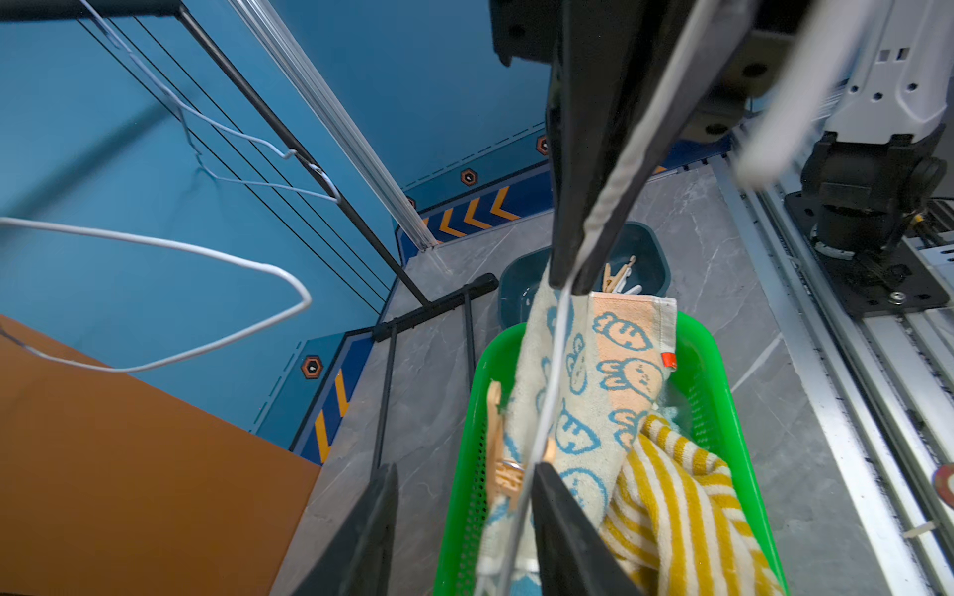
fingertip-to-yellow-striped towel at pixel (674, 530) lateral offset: right 14 cm
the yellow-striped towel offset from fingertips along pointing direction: 7 cm
